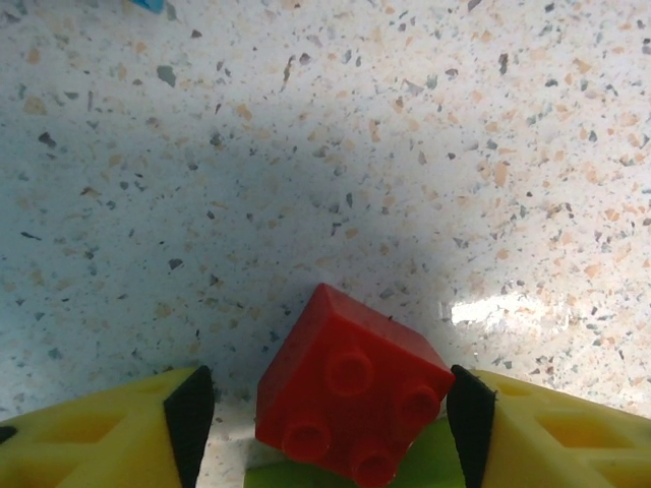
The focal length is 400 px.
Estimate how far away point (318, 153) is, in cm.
8.8
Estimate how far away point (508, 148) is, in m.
0.09
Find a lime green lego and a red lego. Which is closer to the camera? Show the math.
Lime green lego: at (430, 465), depth ≈ 9.7 cm
Red lego: at (353, 385), depth ≈ 7.6 cm
Compare the depths: 7.6 < 9.7
Closer: red lego
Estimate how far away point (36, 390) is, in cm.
9.2
